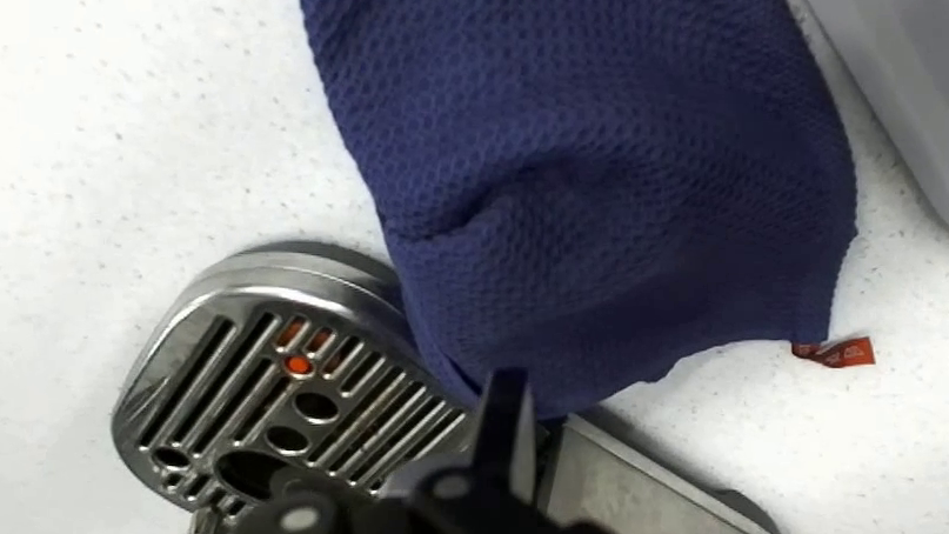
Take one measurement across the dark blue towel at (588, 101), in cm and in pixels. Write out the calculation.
Actual span: about 14.8 cm
Edges: (360, 169), (803, 39)
Span in pixels = sqrt((803 - 360)^2 + (169 - 39)^2) = 462 px
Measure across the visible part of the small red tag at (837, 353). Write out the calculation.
Actual span: about 3.2 cm
Edges: (798, 357), (873, 350)
Span in pixels = sqrt((873 - 798)^2 + (357 - 350)^2) = 75 px
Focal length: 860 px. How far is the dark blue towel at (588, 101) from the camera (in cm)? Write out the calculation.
Distance from the camera = focal length * actual span / span in pixels = 860 * 14.8 / 462 = 27.5 cm
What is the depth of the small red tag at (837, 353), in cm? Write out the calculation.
Distance from the camera = focal length * actual span / span in pixels = 860 * 3.2 / 75 = 36.7 cm
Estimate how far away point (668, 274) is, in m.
0.291
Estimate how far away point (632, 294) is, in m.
0.296
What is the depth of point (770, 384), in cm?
39.6
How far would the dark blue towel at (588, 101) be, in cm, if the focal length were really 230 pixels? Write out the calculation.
Distance from the camera = focal length * actual span / span in pixels = 230 * 14.8 / 462 = 7.4 cm
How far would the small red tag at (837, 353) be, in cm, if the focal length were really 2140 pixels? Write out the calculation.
Distance from the camera = focal length * actual span / span in pixels = 2140 * 3.2 / 75 = 91.3 cm
